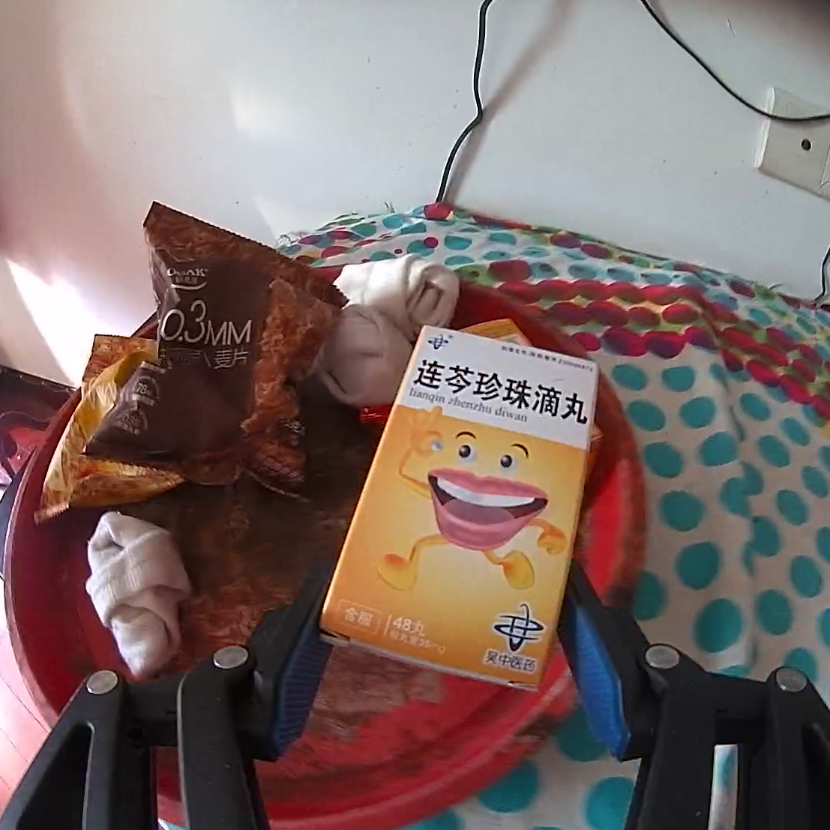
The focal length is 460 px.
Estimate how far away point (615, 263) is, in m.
0.372
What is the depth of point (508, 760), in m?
0.112
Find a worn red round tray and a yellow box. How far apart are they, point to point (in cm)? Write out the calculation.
Worn red round tray: at (397, 763), depth ≈ 14.1 cm
Yellow box: at (455, 556), depth ≈ 10.0 cm
Gap in the image plane ≈ 9.6 cm
Depth gap = 14.1 − 10.0 = 4.1 cm
Total distance = √(gap in the image plane² + depth gap²) = √(9.6² + 4.1²) = 10.4 cm
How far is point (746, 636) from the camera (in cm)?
15.0
